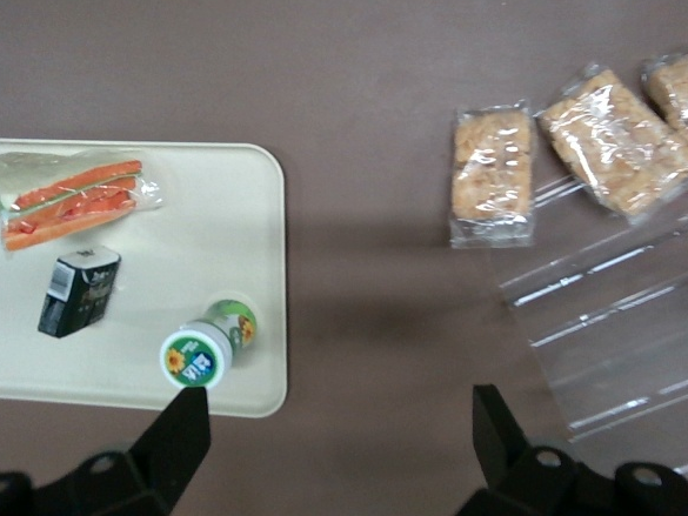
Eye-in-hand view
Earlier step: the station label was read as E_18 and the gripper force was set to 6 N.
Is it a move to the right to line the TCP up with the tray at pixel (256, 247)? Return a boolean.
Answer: false
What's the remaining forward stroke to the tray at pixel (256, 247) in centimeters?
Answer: About 27.3 cm, forward only.
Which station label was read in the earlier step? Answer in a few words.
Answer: Station label E_18
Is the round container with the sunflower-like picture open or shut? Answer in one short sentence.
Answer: It is shut, with its lid on.
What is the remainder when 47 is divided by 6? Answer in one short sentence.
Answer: The remainder is 5.
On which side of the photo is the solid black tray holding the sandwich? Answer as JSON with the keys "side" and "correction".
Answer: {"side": "left", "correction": "The tray holding the sandwich is off-white, not black."}
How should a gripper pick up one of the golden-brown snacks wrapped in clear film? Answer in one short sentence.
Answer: Grip it gently by its sides so the contents don't get crushed.
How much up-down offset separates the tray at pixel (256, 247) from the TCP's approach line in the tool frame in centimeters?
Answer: I'd say 0.6 cm up.
